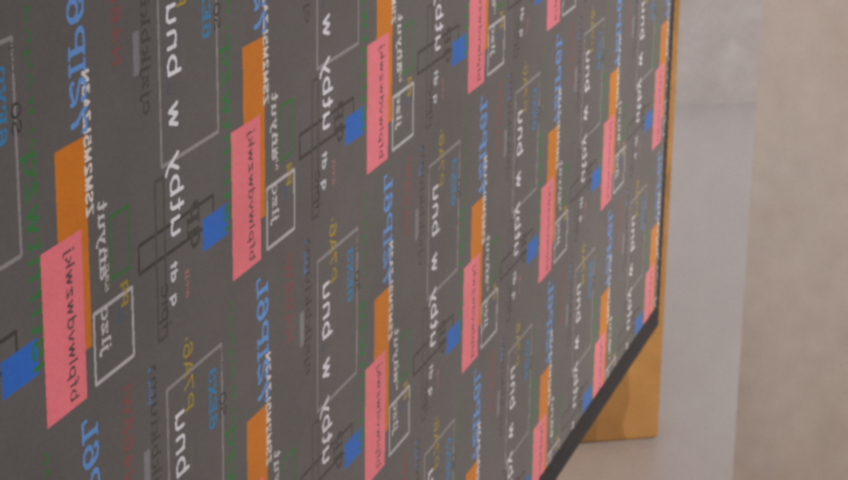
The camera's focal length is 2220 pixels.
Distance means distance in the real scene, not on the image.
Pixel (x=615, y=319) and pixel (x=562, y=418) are 7 cm apart.
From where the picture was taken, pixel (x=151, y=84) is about 40 cm away.
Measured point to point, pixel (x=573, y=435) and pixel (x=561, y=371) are 4 cm apart.
